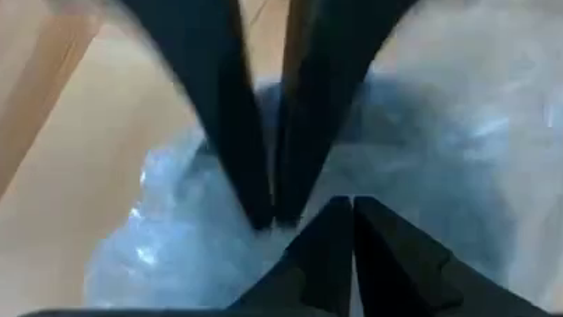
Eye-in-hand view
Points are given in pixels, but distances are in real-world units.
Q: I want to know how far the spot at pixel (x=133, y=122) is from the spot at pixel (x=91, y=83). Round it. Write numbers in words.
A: four centimetres
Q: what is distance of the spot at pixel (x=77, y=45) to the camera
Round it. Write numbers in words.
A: twenty-eight centimetres
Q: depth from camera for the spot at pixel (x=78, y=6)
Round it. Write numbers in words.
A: thirty centimetres
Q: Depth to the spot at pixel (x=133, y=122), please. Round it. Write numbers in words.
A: twenty-five centimetres
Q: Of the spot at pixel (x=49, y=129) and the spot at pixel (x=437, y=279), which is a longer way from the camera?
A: the spot at pixel (x=49, y=129)
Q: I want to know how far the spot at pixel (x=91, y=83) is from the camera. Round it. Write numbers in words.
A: twenty-seven centimetres
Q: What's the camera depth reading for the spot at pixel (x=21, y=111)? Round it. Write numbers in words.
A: twenty-six centimetres
